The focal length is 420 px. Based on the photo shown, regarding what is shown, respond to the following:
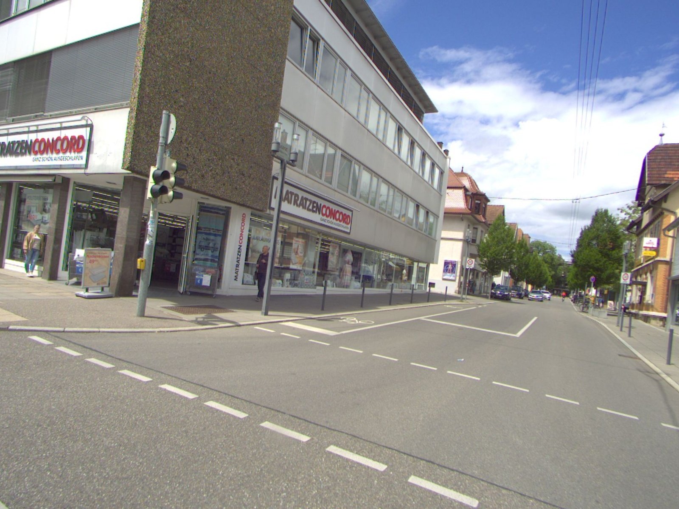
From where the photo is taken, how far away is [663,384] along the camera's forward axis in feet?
29.1

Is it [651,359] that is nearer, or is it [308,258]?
[651,359]

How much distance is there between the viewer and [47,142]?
11.3 metres

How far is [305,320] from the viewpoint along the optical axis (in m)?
11.1

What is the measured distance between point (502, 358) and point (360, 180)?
40.5ft

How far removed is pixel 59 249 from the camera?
11565 millimetres

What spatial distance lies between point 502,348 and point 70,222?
12402mm

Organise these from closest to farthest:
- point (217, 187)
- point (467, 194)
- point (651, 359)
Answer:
point (217, 187)
point (651, 359)
point (467, 194)

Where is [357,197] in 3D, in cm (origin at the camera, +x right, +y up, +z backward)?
(85, 262, -1998)

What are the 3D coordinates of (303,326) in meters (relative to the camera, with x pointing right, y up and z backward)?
(-0.87, -1.67, -9.99)

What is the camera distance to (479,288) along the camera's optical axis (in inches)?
2014

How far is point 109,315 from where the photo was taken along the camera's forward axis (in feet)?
24.8

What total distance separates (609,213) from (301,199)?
32700 mm

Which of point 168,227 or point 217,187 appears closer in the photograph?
point 217,187

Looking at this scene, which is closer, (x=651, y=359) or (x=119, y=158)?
(x=119, y=158)

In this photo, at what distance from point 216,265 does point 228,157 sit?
10.8 ft

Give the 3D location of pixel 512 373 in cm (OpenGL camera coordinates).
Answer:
(312, -208, -775)

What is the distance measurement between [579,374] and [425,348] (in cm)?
301

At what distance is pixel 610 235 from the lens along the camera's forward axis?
36732 mm

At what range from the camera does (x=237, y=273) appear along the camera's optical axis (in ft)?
43.9

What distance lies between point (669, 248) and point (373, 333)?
2819cm

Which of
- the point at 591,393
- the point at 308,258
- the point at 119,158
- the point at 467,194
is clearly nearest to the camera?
the point at 591,393

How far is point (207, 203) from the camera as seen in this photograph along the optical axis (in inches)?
505
